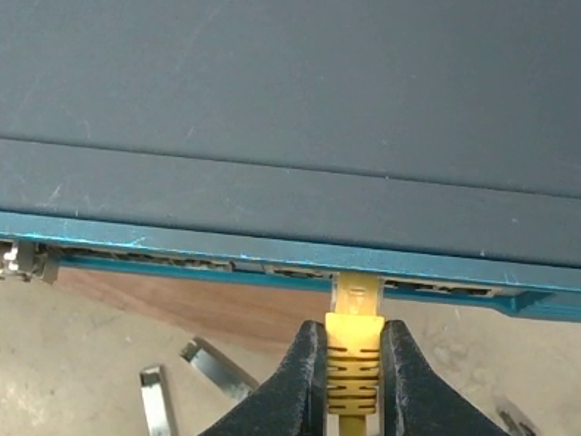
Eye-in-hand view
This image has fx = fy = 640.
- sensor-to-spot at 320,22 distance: 15.4 cm
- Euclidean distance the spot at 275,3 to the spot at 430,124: 4.6 cm
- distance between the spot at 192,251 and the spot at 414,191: 5.1 cm
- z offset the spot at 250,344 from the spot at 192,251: 27.8 cm
